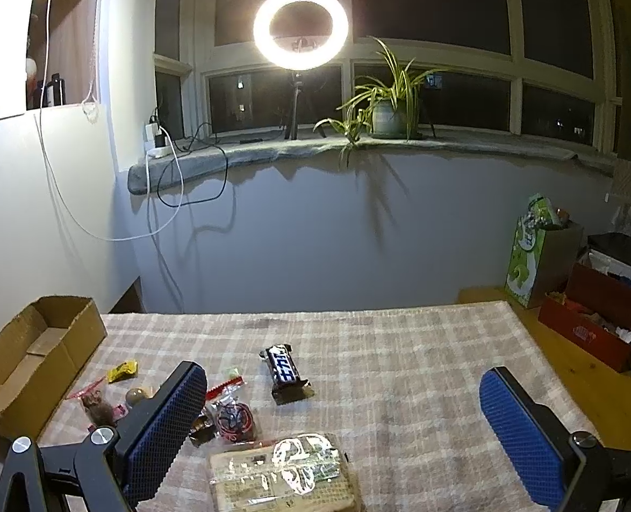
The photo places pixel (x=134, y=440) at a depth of 65 mm.
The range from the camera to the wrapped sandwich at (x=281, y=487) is 200 mm.
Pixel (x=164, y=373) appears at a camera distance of 364 mm.
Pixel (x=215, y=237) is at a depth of 870 mm.
